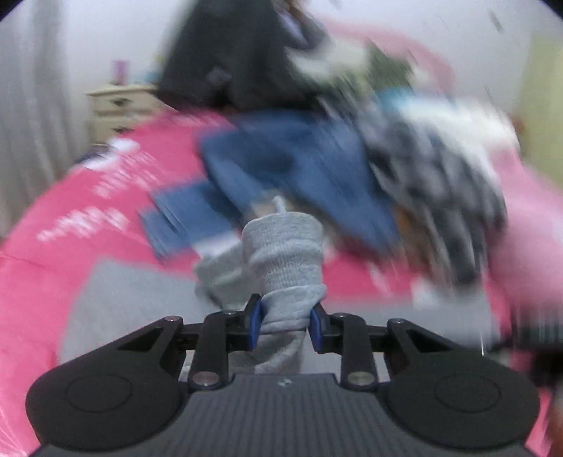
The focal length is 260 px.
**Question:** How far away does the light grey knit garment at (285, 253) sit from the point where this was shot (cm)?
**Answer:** Approximately 14.0 centimetres.

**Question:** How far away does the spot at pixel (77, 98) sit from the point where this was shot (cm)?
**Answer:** Approximately 111.2 centimetres.

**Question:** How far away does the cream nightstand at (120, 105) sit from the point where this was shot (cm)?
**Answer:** Approximately 114.9 centimetres.

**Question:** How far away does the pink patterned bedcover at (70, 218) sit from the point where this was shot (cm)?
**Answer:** Approximately 38.8 centimetres.

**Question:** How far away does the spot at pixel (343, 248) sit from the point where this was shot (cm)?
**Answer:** Approximately 41.0 centimetres.

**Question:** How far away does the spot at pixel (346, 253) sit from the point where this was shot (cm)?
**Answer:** Approximately 42.0 centimetres.

